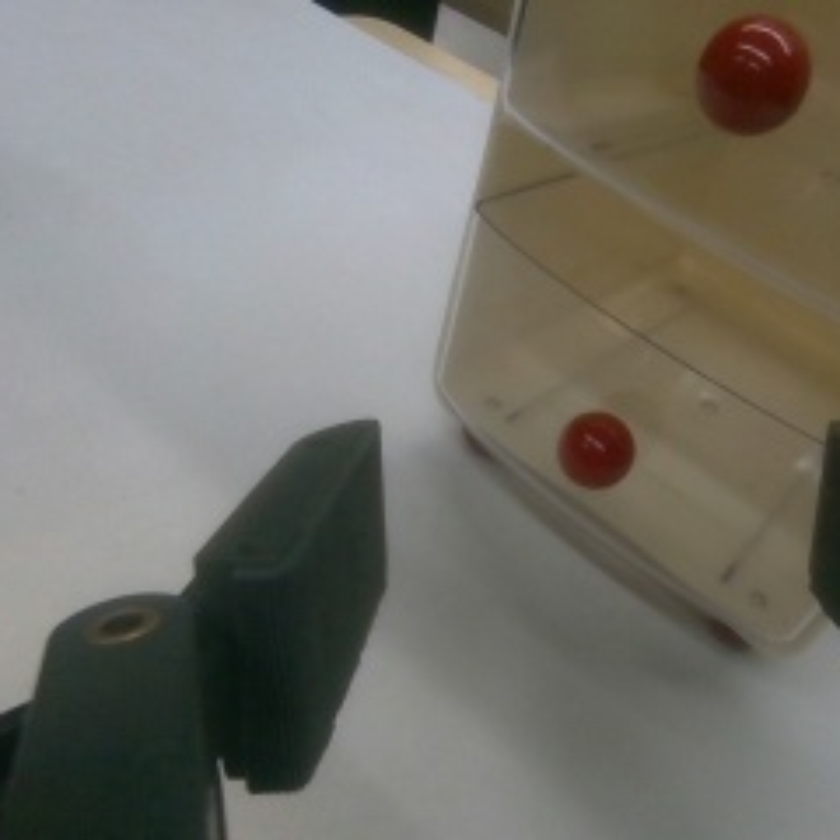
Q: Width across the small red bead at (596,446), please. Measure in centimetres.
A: Probably around 1.6 cm.
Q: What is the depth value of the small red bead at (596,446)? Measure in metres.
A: Depth: 0.165 m.
